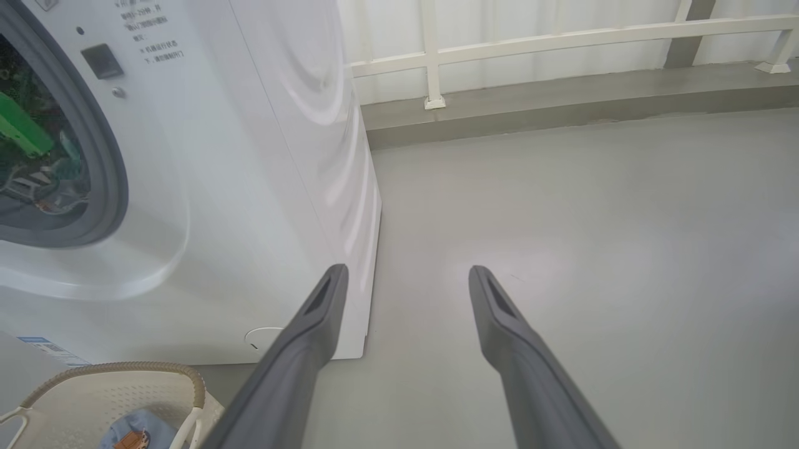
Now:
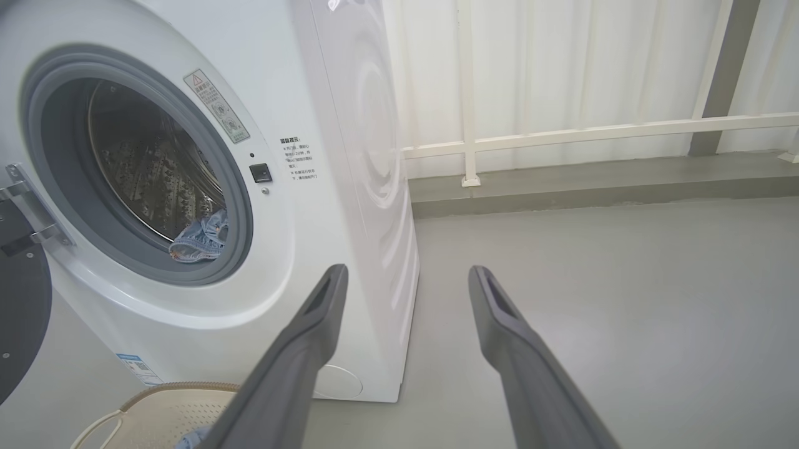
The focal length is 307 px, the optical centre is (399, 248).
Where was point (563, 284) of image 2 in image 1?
[539, 213]
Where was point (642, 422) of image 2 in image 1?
[626, 354]
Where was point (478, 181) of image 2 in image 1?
[443, 101]
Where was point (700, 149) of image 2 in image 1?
[676, 61]
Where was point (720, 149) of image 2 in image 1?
[696, 61]
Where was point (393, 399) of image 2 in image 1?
[357, 355]
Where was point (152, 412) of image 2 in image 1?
[67, 402]
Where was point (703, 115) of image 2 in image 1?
[687, 17]
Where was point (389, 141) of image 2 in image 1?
[324, 33]
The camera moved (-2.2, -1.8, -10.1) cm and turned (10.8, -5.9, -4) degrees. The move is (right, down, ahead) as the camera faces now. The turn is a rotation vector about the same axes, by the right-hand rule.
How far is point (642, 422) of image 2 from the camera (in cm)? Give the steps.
Same point in image 1: (626, 354)
Lens distortion: too large to triangulate
Depth ≈ 47.5 cm
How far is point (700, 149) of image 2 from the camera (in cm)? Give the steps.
Same point in image 1: (676, 61)
Lens distortion: too large to triangulate
Depth ≈ 111.8 cm
